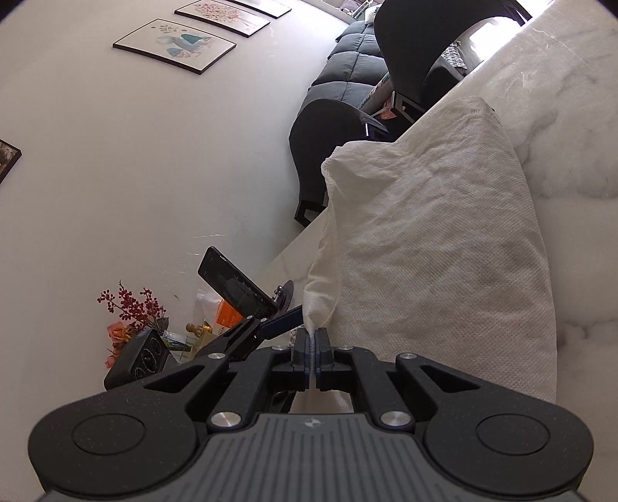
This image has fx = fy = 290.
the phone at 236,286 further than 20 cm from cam yes
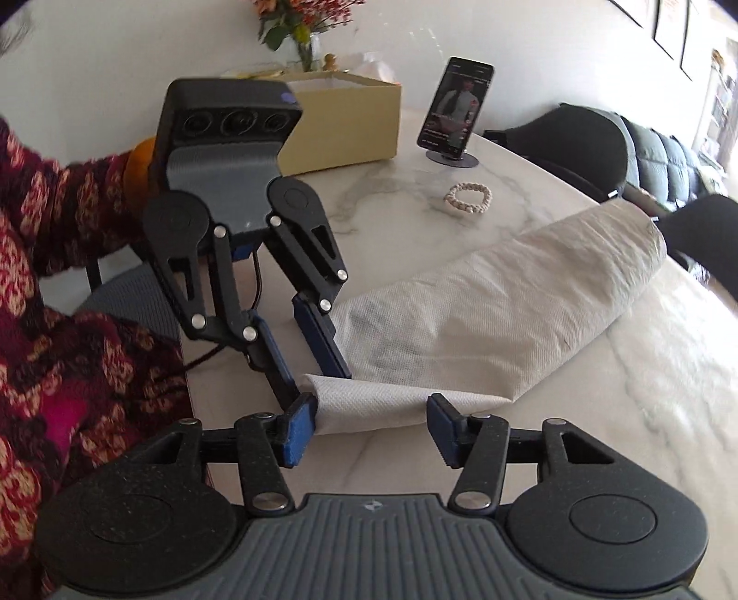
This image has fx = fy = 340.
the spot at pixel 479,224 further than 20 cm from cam yes
